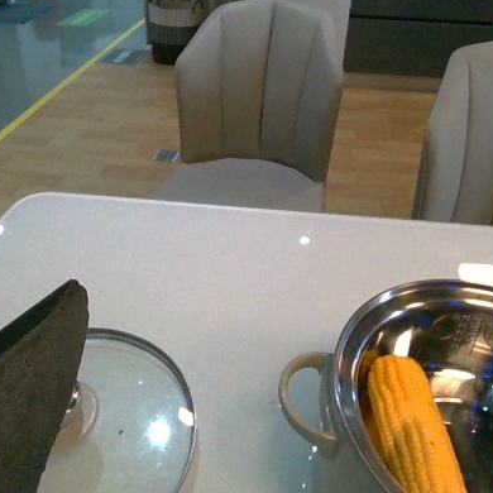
The sideways correction needed to align the end effector with the pot at column 443, row 322 is 6.2 inches to the right.
In the left-right direction, the corn is displaced from the claw by 4.2 inches to the right.
In the gripper's forward direction, the gap from the tips to the corn measures 5.5 inches.
The gripper-frame vertical offset from the gripper line to the corn comes out to 9.8 inches down.
